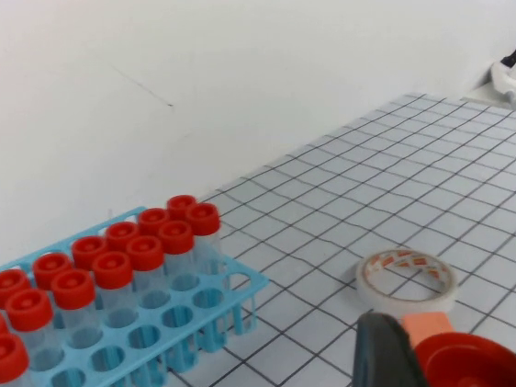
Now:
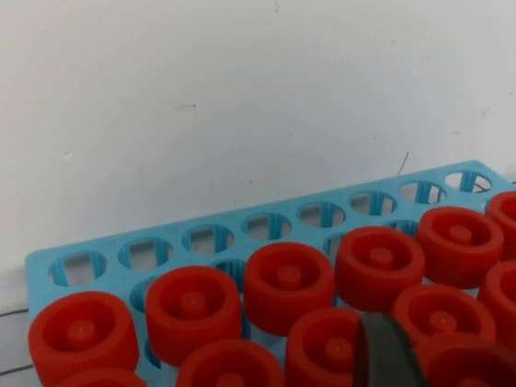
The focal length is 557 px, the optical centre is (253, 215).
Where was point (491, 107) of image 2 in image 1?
[153, 170]
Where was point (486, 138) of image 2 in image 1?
[158, 188]
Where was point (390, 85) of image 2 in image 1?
[79, 174]
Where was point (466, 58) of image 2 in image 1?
[123, 148]
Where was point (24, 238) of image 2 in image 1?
out of view
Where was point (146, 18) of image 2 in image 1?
out of view
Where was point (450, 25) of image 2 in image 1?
[104, 134]
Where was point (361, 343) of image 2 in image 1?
on the gripper
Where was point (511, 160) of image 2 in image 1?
hidden
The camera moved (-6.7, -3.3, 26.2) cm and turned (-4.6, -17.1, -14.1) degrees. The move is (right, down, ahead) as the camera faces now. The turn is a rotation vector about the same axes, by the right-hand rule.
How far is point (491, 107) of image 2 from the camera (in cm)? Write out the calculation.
In image 1: (153, 170)
Lens distortion: small
Without the rotation = (153, 170) rotated by (4.6, 17.1, 14.1) degrees = (339, 122)
Disparity in x = 339 - 491 = -152 px
Pixels from centre = 339 - 253 = 86 px
Depth = (focal length * move right - pixels from centre * move ahead) / disparity = (557 * (-6.7) - 86 * 26.2) / (-152) = (-3731.9 - 2253.2) / (-152) = -5985.1 / (-152) = 39.4 cm
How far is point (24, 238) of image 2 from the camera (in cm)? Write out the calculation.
In image 1: out of view, so can't triangulate
Estimated depth ≈ 30.6 cm
